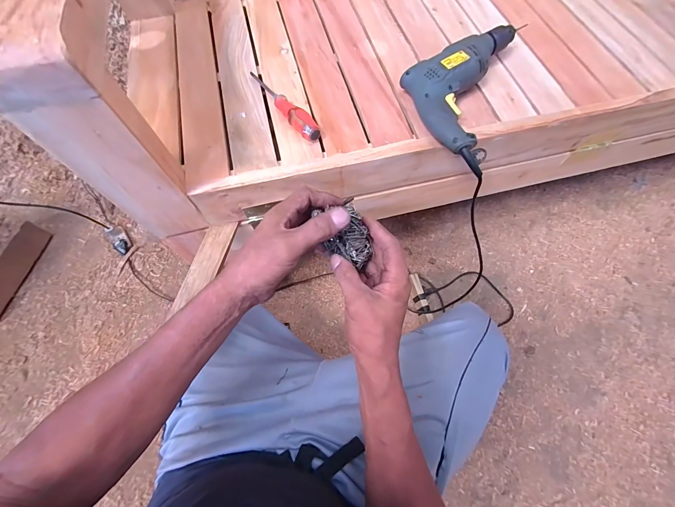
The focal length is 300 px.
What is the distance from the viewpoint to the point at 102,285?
2.909 feet

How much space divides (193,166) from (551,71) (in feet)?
2.345

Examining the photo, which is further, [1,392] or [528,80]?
[1,392]

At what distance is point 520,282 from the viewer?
3.070 feet

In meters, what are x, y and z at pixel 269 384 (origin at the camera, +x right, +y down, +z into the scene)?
(-0.120, 0.231, 0.524)

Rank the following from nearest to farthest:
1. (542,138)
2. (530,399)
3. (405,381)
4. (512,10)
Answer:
(405,381), (542,138), (512,10), (530,399)

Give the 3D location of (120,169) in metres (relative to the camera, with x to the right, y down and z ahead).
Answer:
(-0.285, -0.110, 0.392)

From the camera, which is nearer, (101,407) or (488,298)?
(101,407)

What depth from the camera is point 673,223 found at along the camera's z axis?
0.997 m

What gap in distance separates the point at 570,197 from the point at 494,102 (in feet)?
2.404

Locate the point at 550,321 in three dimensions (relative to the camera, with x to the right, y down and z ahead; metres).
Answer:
(0.622, 0.197, 0.869)

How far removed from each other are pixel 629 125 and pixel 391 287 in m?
0.673

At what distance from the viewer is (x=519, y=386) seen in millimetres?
782

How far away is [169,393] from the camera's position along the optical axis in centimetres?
29.9

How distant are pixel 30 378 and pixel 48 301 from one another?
0.212 m

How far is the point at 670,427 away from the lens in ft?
2.442

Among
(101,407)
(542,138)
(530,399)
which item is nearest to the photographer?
(101,407)

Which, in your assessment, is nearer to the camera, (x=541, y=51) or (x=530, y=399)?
(x=541, y=51)

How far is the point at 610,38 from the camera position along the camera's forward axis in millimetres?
631

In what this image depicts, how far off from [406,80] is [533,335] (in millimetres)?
762

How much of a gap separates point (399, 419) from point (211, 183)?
424 mm

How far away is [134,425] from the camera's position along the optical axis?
0.280 metres

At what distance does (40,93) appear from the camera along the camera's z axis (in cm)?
28.6
